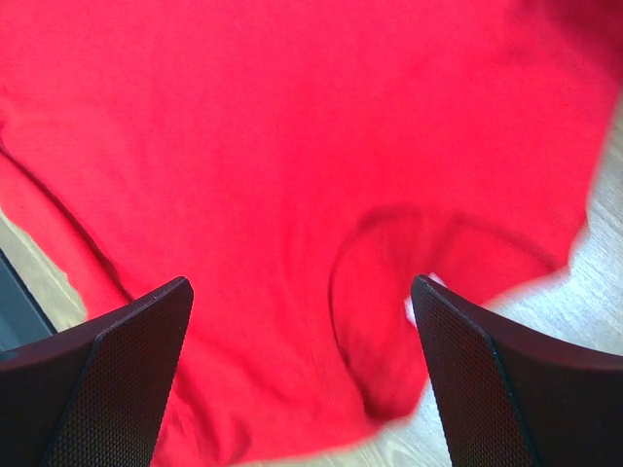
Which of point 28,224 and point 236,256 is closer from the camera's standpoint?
point 236,256

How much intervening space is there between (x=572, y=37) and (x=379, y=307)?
0.187 meters

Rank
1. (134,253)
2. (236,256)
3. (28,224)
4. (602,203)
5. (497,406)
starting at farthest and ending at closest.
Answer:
1. (28,224)
2. (134,253)
3. (236,256)
4. (602,203)
5. (497,406)

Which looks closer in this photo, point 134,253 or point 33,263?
point 134,253

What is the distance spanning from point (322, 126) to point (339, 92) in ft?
0.079

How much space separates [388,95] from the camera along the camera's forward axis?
0.240m

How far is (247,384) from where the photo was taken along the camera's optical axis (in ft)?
0.914

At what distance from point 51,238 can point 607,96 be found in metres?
0.421

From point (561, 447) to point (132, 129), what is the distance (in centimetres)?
33.1

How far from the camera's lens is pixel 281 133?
26.5 centimetres

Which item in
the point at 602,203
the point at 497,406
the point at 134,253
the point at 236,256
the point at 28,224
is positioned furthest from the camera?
the point at 28,224

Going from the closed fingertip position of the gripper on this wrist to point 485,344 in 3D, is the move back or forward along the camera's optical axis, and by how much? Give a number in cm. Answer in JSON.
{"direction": "back", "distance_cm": 6.3}

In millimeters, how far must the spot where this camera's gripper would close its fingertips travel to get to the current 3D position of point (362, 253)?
109

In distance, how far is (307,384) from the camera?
269 millimetres

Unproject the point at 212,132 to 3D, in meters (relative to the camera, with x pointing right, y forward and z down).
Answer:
(-0.076, 0.284, -0.077)

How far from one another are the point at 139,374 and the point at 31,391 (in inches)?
1.60

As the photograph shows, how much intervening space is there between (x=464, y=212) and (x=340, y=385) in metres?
0.140

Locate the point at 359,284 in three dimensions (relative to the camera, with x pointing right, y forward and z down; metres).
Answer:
(0.030, 0.253, 0.032)

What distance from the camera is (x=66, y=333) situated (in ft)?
0.307

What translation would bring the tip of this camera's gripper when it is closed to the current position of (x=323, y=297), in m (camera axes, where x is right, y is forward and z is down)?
(0.013, 0.113, 0.022)

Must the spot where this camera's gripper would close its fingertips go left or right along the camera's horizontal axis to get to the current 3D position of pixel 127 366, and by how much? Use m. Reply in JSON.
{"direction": "left", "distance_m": 0.043}

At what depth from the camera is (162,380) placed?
0.120m

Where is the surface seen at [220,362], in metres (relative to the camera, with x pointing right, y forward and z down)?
(-0.070, 0.286, 0.095)

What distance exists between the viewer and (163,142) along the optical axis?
0.299 metres

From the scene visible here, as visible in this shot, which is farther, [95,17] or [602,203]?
[95,17]

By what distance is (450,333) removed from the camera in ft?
0.354

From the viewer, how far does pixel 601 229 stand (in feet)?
0.689
